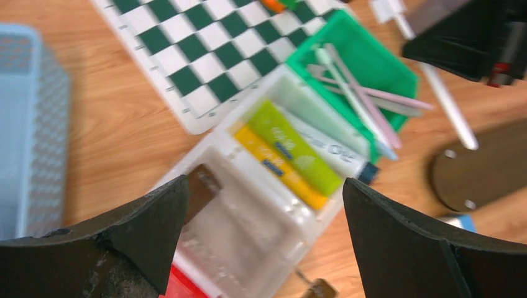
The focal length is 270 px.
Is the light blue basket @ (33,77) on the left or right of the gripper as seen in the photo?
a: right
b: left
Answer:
b
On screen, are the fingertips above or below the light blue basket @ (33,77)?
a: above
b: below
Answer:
b
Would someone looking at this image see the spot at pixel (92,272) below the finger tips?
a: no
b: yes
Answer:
b
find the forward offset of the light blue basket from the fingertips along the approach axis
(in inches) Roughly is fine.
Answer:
5 inches
